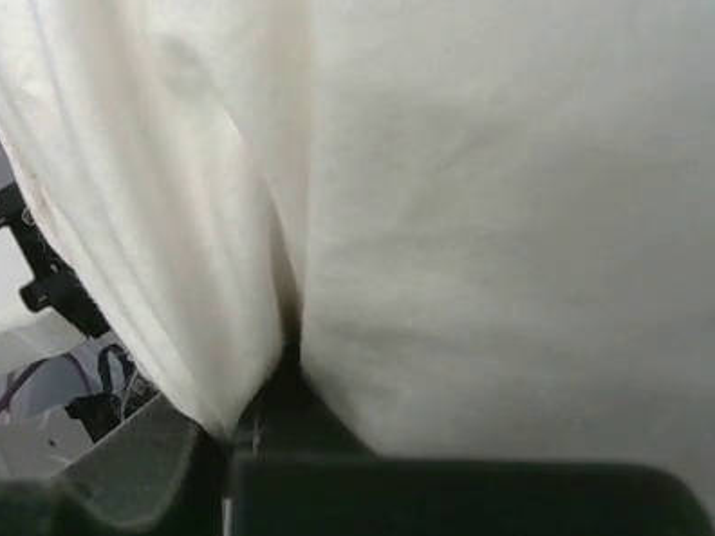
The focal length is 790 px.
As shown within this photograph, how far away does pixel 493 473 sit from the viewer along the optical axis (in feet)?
0.11

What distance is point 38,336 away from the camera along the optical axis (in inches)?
13.55

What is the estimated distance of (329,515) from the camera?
0.03 m

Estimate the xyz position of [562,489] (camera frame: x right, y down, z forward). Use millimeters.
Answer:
(9, 9, 34)

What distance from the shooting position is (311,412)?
0.10 m

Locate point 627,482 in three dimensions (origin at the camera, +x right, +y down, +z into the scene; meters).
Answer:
(0.011, 0.009, 0.035)

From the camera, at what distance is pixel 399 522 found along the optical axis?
0.113 feet

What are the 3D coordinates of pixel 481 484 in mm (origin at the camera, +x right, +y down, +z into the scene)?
(6, 10, 37)

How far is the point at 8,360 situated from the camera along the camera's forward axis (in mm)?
348

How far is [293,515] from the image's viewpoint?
0.03 metres

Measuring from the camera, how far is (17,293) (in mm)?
333

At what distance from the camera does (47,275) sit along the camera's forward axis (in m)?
0.34
